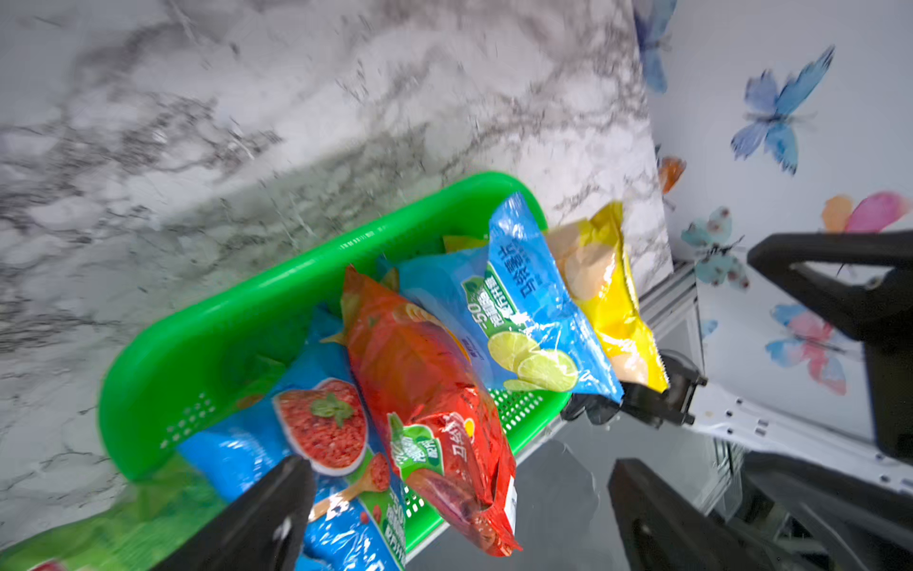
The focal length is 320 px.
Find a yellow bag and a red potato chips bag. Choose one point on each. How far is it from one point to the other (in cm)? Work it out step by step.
Yellow bag: at (587, 242), depth ≈ 24.6 cm
Red potato chips bag: at (432, 411), depth ≈ 17.9 cm
Gap across the image ≈ 14.9 cm
Depth gap = 24.6 - 17.9 = 6.7 cm
Straight-line distance = √(gap across the image² + depth gap²) = √(14.9² + 6.7²) = 16.3 cm
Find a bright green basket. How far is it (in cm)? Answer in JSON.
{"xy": [191, 365], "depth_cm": 26.7}
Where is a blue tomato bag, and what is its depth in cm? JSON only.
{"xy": [312, 421], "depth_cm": 17.6}
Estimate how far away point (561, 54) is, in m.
0.45
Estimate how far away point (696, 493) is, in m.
0.75
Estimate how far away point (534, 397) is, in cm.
38.3
